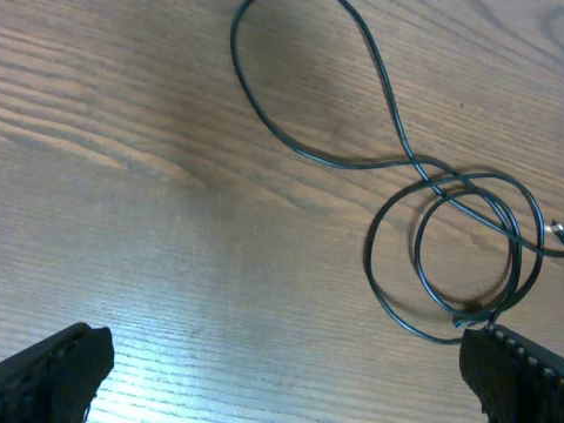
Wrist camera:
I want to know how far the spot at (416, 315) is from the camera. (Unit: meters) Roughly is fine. 0.33 m.
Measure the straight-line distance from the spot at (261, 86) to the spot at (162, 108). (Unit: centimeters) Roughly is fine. 8 cm.
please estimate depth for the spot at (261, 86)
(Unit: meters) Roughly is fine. 0.31 m.
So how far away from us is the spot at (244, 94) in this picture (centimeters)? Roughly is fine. 31 cm.
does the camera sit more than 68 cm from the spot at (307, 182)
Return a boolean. False
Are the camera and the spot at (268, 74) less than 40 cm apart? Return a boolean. True
